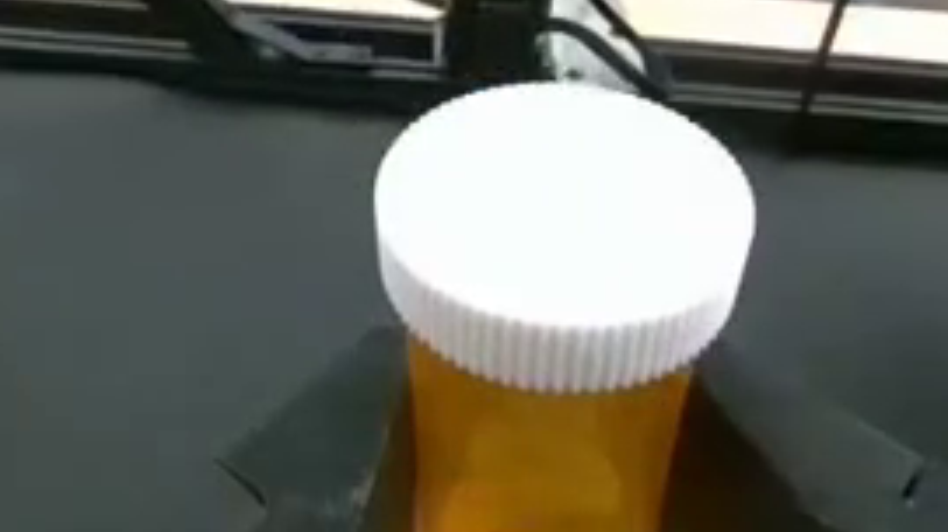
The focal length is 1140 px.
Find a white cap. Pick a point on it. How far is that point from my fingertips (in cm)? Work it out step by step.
Where the fingertips would meet: pixel (524, 361), depth ≈ 10.9 cm
White cap: pixel (561, 201), depth ≈ 8.2 cm
Forward = object depth - fingertip depth = 8.2 - 10.9 = -2.7 cm
Right of the fingertips ≈ 0.0 cm
Down from the fingertips ≈ -1.6 cm
Distance = √(forward² + right² + down²) = √((-2.7)² + 0.0² + (-1.6)²) = 3.1 cm
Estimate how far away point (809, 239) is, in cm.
53.5
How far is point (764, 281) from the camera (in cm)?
50.4
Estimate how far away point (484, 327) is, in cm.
7.6
